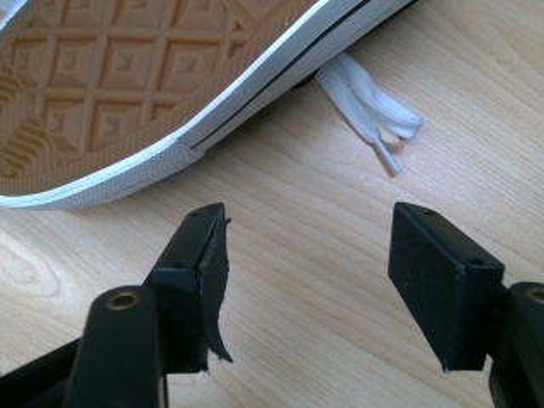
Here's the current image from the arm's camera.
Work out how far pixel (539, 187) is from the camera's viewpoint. 18.1 cm
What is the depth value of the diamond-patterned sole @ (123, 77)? 13.5 cm
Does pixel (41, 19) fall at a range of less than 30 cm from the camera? yes
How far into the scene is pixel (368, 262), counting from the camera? 17.6 cm
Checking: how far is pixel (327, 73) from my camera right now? 19.0 cm
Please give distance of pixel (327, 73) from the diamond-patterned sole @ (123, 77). 10.1 cm
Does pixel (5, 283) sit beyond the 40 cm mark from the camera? no
